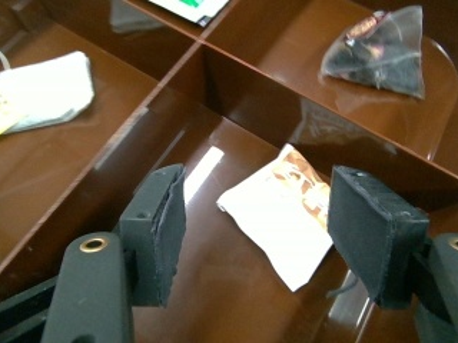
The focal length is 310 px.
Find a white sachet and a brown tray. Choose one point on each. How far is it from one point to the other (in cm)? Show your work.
White sachet: at (282, 222), depth: about 14.3 cm
Brown tray: at (40, 193), depth: about 15.2 cm
Difference in the image plane: about 11.8 cm
Depth difference = 15.2 - 14.3 = 0.9 cm
Distance = sqrt(difference in the image plane^2 + depth difference^2) = sqrt(11.8^2 + 0.9^2) = 11.8 cm
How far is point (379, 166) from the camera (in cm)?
12.9
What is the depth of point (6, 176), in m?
0.15
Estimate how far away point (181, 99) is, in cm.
14.2
